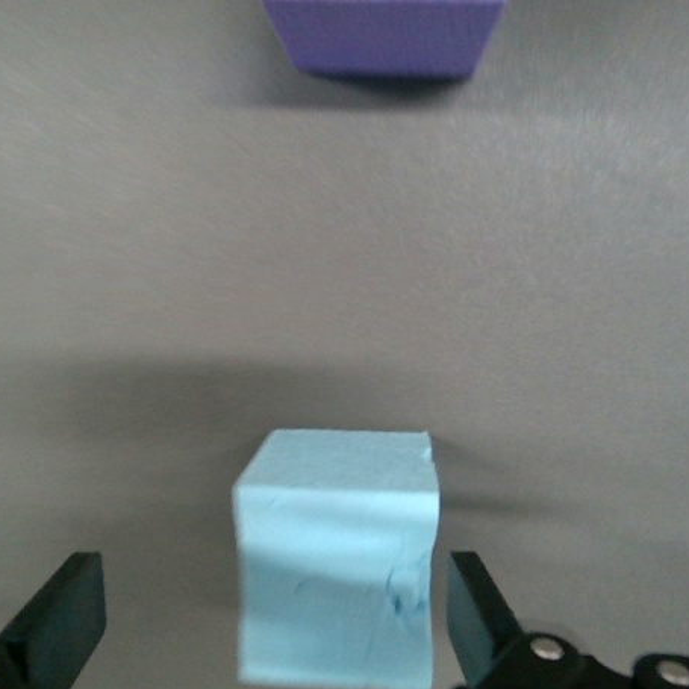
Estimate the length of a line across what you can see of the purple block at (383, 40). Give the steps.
Real span ≈ 6.2 cm
Opposite edges: (279, 40), (489, 40)
Span in pixels = 489 - 279 = 210 px
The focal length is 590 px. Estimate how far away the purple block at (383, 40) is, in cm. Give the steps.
Depth = focal length * real span / span in pixels = 590 * 6.2 / 210 = 17.4 cm
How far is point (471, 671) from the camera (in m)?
0.124
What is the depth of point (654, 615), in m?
0.216
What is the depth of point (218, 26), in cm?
20.4
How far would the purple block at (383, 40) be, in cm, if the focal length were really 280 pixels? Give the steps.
Depth = focal length * real span / span in pixels = 280 * 6.2 / 210 = 8.3 cm
